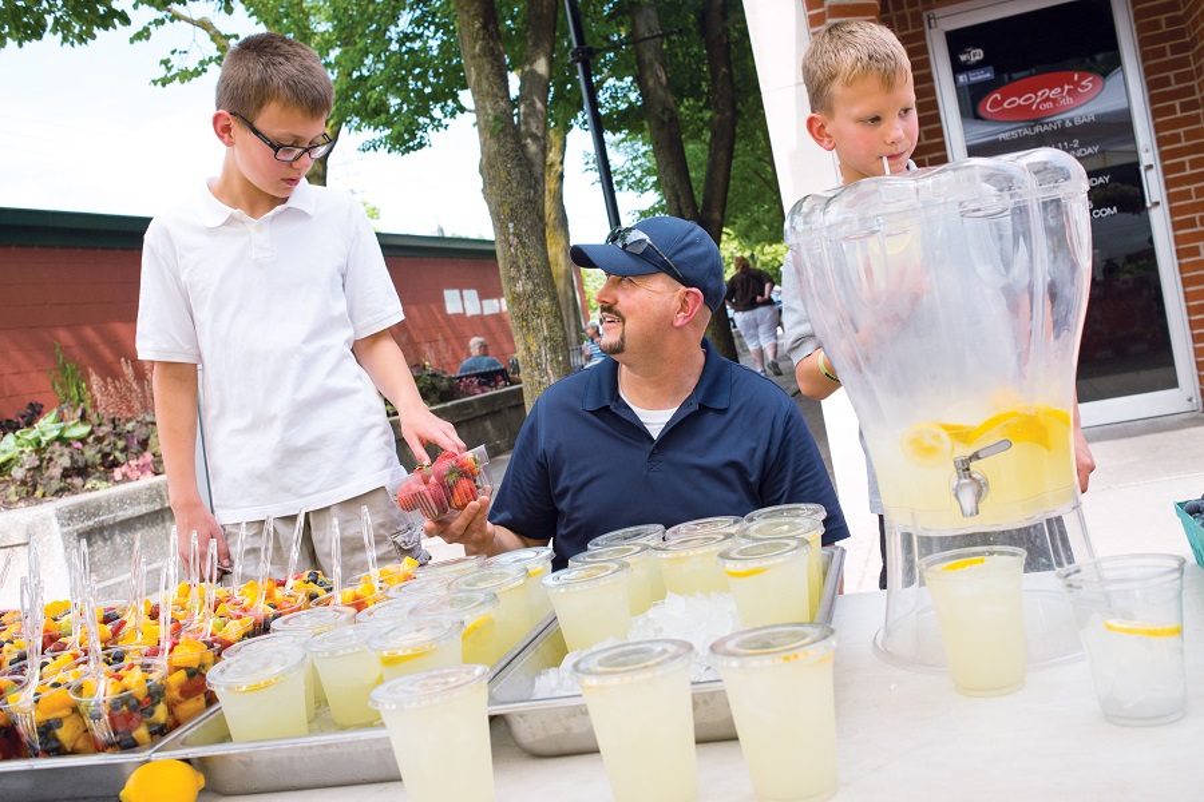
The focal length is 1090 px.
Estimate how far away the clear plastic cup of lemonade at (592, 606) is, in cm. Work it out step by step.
Endpoints: (545, 591), (629, 568)
Actual size: about 14.3 cm
Size in pixels = sqrt((629 - 545)^2 + (591 - 568)^2) = 87 px
Distance from the camera = focal length * actual size / size in pixels = 1090 * 14.3 / 87 = 179.2 cm
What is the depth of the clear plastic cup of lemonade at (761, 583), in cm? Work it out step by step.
Endpoints: (722, 567), (810, 568)
Actual size: about 13.6 cm
Size in pixels = sqrt((810 - 722)^2 + (568 - 567)^2) = 88 px
Distance from the camera = focal length * actual size / size in pixels = 1090 * 13.6 / 88 = 168.5 cm
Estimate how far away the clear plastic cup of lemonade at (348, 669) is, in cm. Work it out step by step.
Endpoints: (346, 625), (345, 727)
Actual size: about 16.7 cm
Size in pixels = sqrt((346 - 345)^2 + (727 - 625)^2) = 102 px
Distance from the camera = focal length * actual size / size in pixels = 1090 * 16.7 / 102 = 178.5 cm
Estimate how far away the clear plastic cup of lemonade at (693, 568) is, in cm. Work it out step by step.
Endpoints: (655, 546), (728, 546)
Actual size: about 13.0 cm
Size in pixels = 728 - 655 = 73 px
Distance from the camera = focal length * actual size / size in pixels = 1090 * 13.0 / 73 = 194.1 cm
